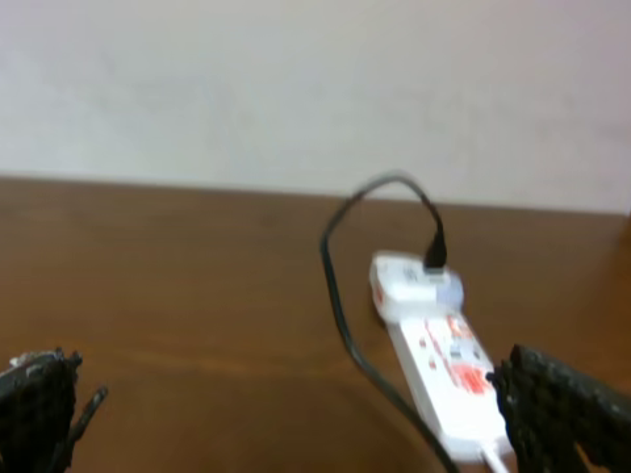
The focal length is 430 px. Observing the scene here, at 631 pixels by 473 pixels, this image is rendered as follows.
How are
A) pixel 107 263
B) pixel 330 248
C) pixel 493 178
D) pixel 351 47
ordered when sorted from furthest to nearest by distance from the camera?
1. pixel 493 178
2. pixel 351 47
3. pixel 330 248
4. pixel 107 263

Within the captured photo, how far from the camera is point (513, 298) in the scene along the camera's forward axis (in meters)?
0.45

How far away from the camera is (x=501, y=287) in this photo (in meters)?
0.46

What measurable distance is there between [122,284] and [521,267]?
43.0 centimetres

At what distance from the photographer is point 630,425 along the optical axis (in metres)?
0.07

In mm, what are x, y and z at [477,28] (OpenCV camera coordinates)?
(204, -264, 554)

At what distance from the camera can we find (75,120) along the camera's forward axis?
55.4cm

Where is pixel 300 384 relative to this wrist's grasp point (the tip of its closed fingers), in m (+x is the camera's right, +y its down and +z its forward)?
(-0.003, 0.075, 0.221)

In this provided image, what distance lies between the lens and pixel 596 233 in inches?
23.79

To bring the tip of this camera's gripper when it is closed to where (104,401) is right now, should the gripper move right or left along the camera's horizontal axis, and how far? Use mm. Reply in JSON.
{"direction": "left", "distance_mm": 138}

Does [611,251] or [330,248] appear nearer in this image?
[330,248]

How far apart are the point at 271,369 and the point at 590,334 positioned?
299 millimetres

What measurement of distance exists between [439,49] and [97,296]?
50.2 cm

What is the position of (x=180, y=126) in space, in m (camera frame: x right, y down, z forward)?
(-0.186, -0.151, 0.574)

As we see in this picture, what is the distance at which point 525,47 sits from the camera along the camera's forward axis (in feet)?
1.88

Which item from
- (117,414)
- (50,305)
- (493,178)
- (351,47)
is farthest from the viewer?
(493,178)

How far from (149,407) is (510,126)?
583 mm

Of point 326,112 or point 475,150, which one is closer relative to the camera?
point 326,112

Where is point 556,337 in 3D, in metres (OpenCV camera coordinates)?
(0.216, 0.091, 0.402)

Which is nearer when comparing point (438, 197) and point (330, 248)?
point (330, 248)

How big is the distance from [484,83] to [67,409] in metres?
0.62

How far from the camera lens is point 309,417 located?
0.957ft

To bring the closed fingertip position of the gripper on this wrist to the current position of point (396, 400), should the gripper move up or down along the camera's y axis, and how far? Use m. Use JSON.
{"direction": "down", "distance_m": 0.082}

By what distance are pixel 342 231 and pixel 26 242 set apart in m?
0.36

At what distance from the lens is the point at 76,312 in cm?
35.6

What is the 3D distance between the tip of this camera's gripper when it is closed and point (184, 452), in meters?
0.21

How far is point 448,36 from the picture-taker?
556 millimetres
